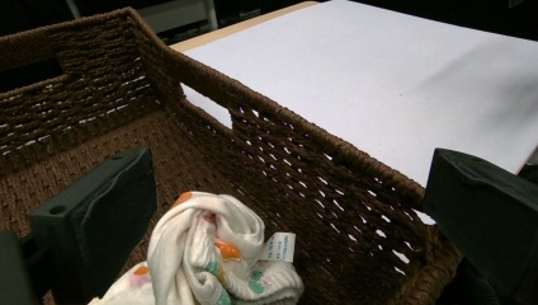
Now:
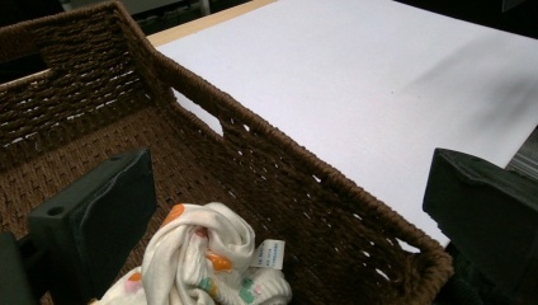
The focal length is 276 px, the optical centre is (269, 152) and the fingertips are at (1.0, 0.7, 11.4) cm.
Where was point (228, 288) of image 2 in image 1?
[237, 278]
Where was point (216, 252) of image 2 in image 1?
[224, 239]
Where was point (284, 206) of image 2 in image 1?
[295, 195]
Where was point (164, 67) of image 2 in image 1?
[174, 61]
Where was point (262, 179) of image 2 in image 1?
[271, 169]
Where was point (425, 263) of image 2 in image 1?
[444, 236]
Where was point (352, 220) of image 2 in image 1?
[366, 196]
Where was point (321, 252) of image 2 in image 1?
[334, 242]
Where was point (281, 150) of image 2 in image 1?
[290, 130]
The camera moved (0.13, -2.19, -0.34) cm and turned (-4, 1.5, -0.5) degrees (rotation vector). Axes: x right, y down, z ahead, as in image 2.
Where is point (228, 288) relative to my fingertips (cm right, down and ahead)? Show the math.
Match in image 1: (237, 278)
Lens distortion: small
Corrected for the turn = (237, 278) rotated by (4, -1.5, 0.5) degrees = (230, 255)
Disparity in y = 255 − 288 = -33 px
Pixels from centre = 255 − 152 = 103 px
Depth = (focal length × move down − pixels from centre × move ahead) / disparity = (276 × (-2.19) − 103 × (-0.34)) / (-33) = (-604.44 − (-35.02)) / (-33) = -569.42 / (-33) = 17.3 cm
Right of the camera = (x − centre x) × depth / focal length = (228 − 269) × 17.3 / 276 = -2.6 cm
Down from the camera = (y − centre y) × depth / focal length = (288 − 152) × 17.3 / 276 = 8.5 cm
From the fingertips = (right, down, depth) − fingertips = (-2.6, 8.5, 17.3) − (1.0, 0.7, 11.4) = (-3.6, 7.8, 5.9) cm
Between the fingers? no
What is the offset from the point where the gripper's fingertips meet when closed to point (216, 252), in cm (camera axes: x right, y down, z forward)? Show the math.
Match in image 1: (224, 239)
Lens distortion: small
Corrected for the turn = (224, 239) rotated by (4, -1.5, 0.5) degrees = (217, 218)
Disparity in y = 218 − 252 = -34 px
Pixels from centre = 218 − 152 = 66 px
Depth = (focal length × move down − pixels from centre × move ahead) / disparity = (276 × (-2.19) − 66 × (-0.34)) / (-34) = (-604.44 − (-22.44)) / (-34) = -582 / (-34) = 17.1 cm
Right of the camera = (x − centre x) × depth / focal length = (216 − 269) × 17.1 / 276 = -3.3 cm
Down from the camera = (y − centre y) × depth / focal length = (252 − 152) × 17.1 / 276 = 6.2 cm
From the fingertips = (right, down, depth) − fingertips = (-3.3, 6.2, 17.1) − (1.0, 0.7, 11.4) = (-4.3, 5.5, 5.7) cm
Between the fingers? no
